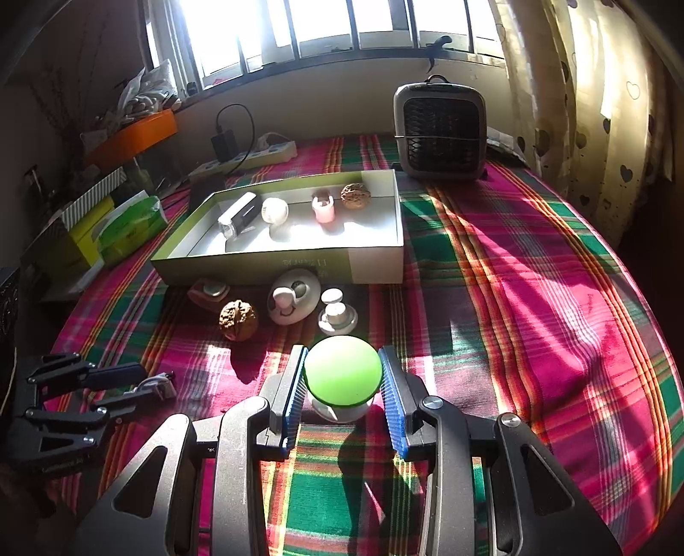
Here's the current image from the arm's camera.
what is distance between the surface at 438,218 and the surface at 417,370
(in cm) Just the number.
17.1
Now determine: the surface at 417,370 or the surface at 286,483, which is farther from the camera?
surface at 417,370
the surface at 264,446 further than 10 cm from cam
No.
Is the distance from the camera to the surface at 497,120 greater than the distance to the surface at 463,184?
Yes.
